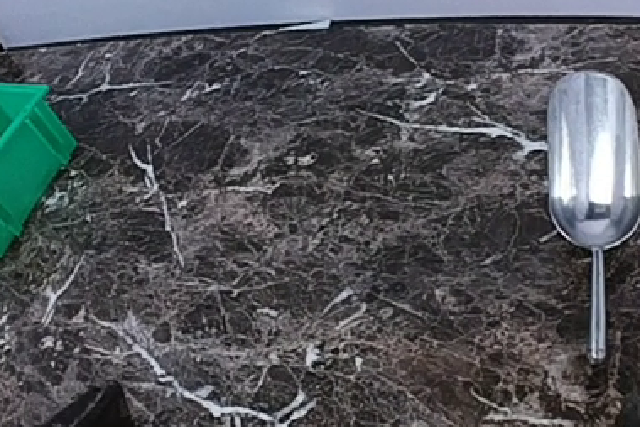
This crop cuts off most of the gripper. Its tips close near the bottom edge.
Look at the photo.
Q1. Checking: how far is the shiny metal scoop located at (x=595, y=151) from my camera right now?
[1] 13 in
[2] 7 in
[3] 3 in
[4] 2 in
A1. 1

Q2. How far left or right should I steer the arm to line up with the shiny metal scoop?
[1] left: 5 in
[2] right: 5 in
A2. 2

